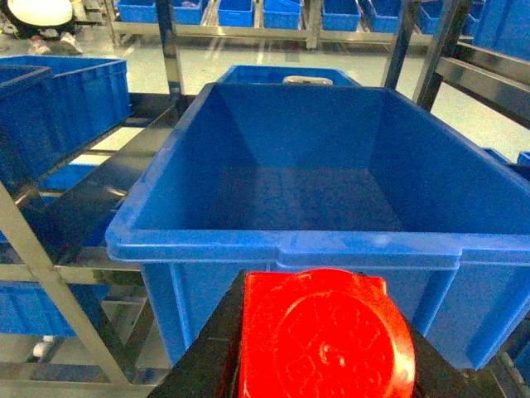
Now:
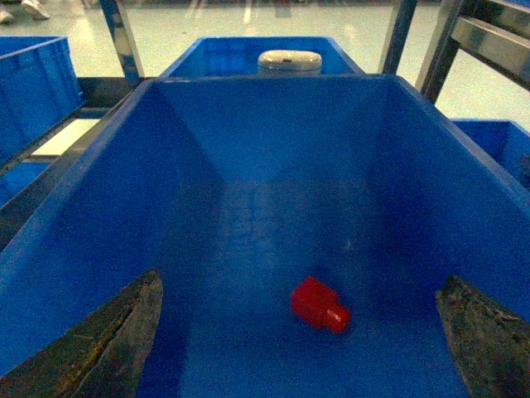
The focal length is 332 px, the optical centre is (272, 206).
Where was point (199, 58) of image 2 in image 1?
[235, 79]
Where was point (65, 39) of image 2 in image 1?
[124, 61]
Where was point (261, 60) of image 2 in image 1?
[285, 81]
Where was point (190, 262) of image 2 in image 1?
[236, 211]
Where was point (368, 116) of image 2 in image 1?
[370, 117]
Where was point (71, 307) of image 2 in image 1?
[185, 194]
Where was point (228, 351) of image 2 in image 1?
hidden
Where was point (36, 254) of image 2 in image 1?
[178, 150]
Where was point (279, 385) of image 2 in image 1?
hidden
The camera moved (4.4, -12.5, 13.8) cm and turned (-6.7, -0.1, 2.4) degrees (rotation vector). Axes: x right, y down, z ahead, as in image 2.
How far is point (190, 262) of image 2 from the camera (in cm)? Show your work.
In image 1: (236, 211)
Lens distortion: small
With the camera's turn undone = (236, 211) rotated by (6.7, 0.1, -2.4) degrees = (236, 174)
Disparity in y = 174 - 262 = -88 px
Pixels from centre = 174 - 206 = -32 px
Depth = (focal length * move down - pixels from centre * move ahead) / disparity = (332 * (-12.5) - (-32) * 13.8) / (-88) = (-4150 - (-441.6)) / (-88) = -3708.4 / (-88) = 42.1 cm
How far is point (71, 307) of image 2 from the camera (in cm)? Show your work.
In image 1: (185, 194)
Lens distortion: small
With the camera's turn undone = (185, 194) rotated by (6.7, 0.1, -2.4) degrees = (183, 159)
Disparity in y = 159 - 307 = -148 px
Pixels from centre = 159 - 206 = -47 px
Depth = (focal length * move down - pixels from centre * move ahead) / disparity = (332 * (-12.5) - (-47) * 13.8) / (-148) = (-4150 - (-648.6)) / (-148) = -3501.4 / (-148) = 23.7 cm
